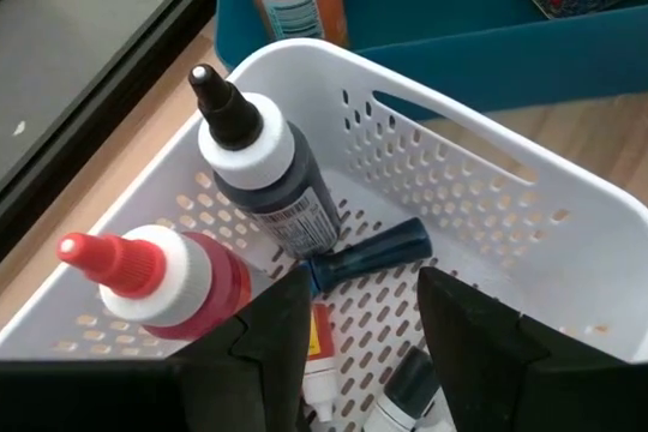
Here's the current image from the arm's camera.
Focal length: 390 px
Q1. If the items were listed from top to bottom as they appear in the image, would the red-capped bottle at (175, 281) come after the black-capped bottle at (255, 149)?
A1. Yes

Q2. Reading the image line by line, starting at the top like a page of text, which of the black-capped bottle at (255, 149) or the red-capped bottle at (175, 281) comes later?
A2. The red-capped bottle

